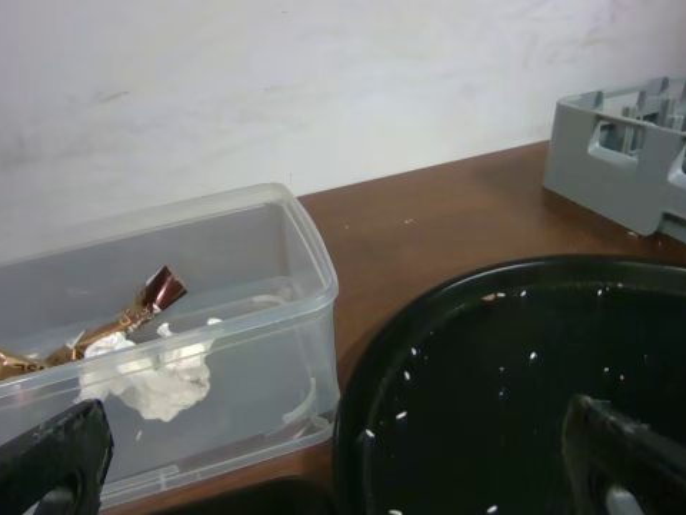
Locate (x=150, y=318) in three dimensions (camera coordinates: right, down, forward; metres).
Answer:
(-0.158, 0.050, 0.379)

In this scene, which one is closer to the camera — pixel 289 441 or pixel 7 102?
pixel 289 441

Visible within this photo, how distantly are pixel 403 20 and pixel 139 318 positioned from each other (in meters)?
0.474

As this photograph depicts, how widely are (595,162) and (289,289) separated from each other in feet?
1.164

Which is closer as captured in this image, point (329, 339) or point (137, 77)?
point (329, 339)

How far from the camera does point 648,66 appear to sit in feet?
2.398

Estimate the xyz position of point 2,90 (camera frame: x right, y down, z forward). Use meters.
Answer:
(-0.365, -0.178, 0.489)

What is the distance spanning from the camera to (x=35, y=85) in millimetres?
497

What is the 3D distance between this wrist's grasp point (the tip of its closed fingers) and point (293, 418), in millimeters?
214

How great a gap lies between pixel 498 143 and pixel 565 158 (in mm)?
178

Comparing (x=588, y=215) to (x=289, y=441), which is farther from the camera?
(x=588, y=215)

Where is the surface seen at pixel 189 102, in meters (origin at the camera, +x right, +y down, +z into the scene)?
(-0.184, -0.185, 0.552)

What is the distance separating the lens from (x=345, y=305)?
0.420 meters

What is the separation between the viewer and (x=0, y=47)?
47.3 cm

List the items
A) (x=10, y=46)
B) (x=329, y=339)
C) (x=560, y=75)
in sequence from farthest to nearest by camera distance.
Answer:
(x=560, y=75) → (x=10, y=46) → (x=329, y=339)

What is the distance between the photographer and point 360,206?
0.596m

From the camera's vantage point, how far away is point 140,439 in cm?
26.3

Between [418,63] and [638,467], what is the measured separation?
0.619m

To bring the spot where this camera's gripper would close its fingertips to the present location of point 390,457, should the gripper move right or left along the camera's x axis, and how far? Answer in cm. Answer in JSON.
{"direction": "right", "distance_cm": 3.0}

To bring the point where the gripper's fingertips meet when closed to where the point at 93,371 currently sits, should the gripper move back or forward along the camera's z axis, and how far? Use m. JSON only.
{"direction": "forward", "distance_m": 0.131}

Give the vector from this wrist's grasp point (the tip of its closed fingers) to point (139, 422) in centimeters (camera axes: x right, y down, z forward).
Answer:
(-11.2, 5.8, 16.1)

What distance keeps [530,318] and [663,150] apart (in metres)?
0.213

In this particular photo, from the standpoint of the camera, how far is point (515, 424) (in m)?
0.287

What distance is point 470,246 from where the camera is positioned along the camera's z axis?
0.483 m

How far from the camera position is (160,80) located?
0.533 m

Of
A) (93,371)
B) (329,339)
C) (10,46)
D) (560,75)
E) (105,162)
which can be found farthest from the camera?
(560,75)

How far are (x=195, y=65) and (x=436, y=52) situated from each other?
0.311 m
